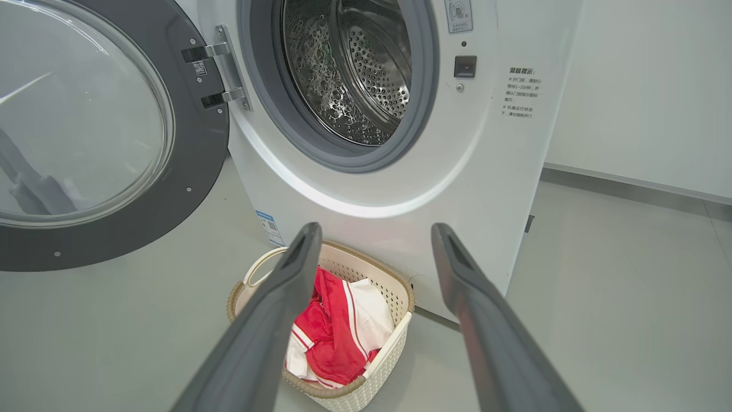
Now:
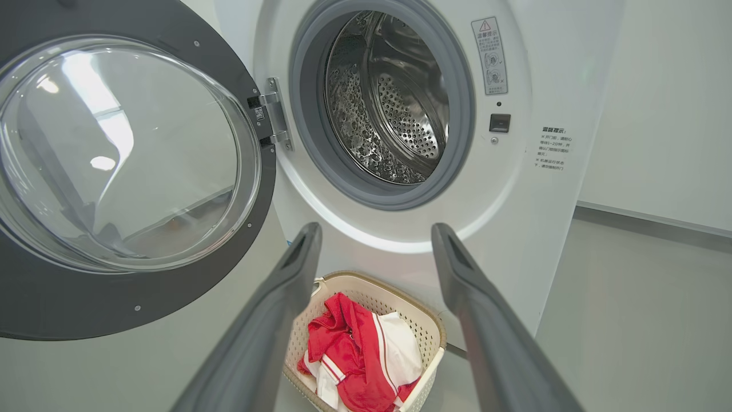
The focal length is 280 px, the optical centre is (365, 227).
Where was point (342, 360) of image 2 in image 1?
[311, 328]
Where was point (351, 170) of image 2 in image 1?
[317, 132]
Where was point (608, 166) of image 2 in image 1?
[587, 127]
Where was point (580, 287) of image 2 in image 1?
[554, 250]
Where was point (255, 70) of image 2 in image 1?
[200, 15]
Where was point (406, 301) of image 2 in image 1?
[377, 268]
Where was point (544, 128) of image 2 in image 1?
[511, 69]
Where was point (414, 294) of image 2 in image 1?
[384, 260]
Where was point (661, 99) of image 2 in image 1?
[643, 54]
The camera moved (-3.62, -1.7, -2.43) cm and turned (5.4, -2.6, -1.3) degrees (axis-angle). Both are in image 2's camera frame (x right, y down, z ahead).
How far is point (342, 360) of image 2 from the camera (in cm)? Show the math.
Same point in image 1: (311, 328)
Lens distortion: small
Without the rotation = (311, 328) rotated by (-5.4, 2.6, 1.3) degrees = (320, 357)
Parallax in x = 320 - 342 = -22 px
Pixels from centre = 320 - 365 = -45 px
Depth = (focal length · move right - pixels from centre · move ahead) / parallax = (280 · (-3.62) - (-45) · (-2.43)) / (-22) = (-1013.6 - 109.35) / (-22) = -1122.95 / (-22) = 51.0 cm
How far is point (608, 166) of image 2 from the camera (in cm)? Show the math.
Same point in image 1: (587, 127)
Lens distortion: small
Without the rotation = (587, 127) rotated by (-5.4, 2.6, 1.3) degrees = (604, 158)
Parallax in y = 158 - 166 = -8 px, too small to triangulate
Depth ≈ 74.3 cm
